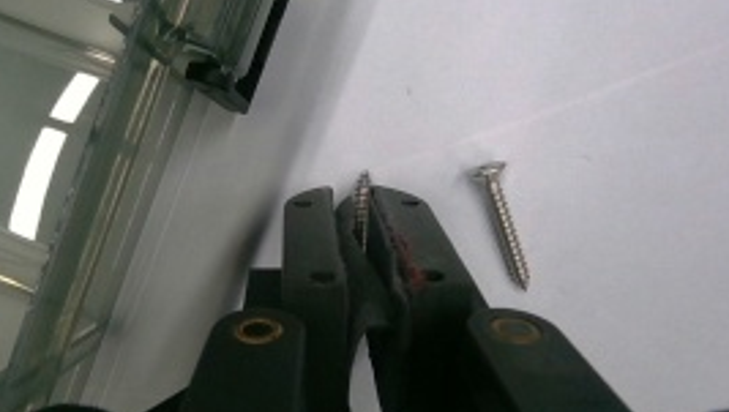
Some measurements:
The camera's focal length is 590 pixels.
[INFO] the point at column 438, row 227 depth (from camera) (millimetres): 87
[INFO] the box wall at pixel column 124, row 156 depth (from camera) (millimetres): 71
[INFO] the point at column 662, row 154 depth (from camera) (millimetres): 118
